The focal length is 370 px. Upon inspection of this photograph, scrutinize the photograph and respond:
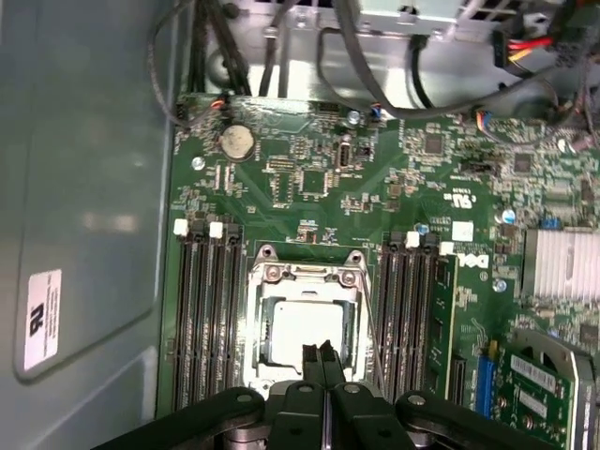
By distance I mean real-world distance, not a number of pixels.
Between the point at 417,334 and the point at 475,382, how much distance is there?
51mm

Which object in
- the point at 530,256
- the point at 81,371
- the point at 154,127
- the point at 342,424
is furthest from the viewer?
the point at 530,256

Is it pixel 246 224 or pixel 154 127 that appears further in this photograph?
pixel 246 224

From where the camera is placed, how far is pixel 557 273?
22.5 centimetres

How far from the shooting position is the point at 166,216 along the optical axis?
0.228 meters

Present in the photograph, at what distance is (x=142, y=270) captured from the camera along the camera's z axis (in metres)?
0.202

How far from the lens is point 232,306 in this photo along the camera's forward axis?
22.9 centimetres

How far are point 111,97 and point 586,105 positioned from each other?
0.876 ft

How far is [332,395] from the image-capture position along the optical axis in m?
0.115

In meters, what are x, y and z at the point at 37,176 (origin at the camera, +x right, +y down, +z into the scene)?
(-0.080, -0.017, 0.112)

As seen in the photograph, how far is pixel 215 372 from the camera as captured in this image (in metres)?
0.230

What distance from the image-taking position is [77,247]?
0.138 meters

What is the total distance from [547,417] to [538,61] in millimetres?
209

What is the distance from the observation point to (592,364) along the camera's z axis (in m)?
0.170

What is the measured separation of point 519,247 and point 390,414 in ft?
0.605

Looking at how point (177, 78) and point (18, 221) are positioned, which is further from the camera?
point (177, 78)

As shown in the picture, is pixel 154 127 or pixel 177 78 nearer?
pixel 154 127

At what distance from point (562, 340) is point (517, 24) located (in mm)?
164

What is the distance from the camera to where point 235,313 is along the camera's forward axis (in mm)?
230

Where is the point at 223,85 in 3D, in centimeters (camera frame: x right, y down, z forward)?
(-5.0, -9.7, 24.6)

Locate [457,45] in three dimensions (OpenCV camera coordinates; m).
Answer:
(0.106, -0.125, 0.246)

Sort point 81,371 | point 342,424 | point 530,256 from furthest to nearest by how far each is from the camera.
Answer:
1. point 530,256
2. point 81,371
3. point 342,424

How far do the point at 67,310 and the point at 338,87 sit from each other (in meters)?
0.201
